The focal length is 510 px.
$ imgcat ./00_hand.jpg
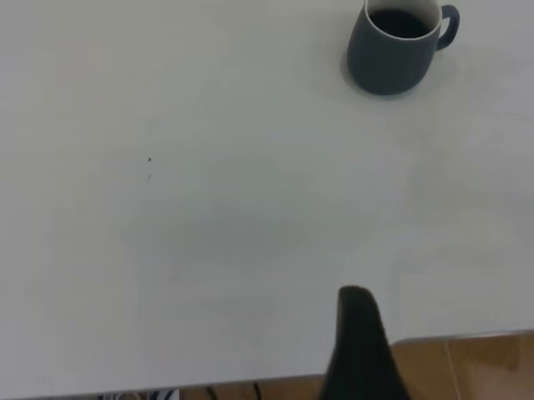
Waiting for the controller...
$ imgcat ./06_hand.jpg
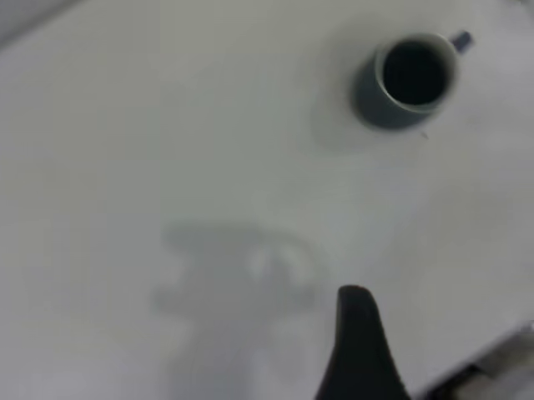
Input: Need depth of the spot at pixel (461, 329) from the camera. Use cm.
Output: Estimated at 57.0 cm.
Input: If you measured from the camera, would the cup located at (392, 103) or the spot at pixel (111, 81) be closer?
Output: The cup located at (392, 103), by the look of it.
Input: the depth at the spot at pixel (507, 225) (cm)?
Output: About 57.8 cm.
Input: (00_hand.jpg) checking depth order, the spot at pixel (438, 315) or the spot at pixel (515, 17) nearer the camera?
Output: Looks like the spot at pixel (438, 315).
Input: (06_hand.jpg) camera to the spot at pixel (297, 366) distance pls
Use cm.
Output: Estimated at 56.0 cm.
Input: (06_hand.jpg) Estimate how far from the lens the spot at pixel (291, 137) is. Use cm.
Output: That's 57.8 cm.
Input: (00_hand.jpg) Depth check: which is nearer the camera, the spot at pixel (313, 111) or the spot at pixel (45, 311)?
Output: The closer one is the spot at pixel (45, 311).
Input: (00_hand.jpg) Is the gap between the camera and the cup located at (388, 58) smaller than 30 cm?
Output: no
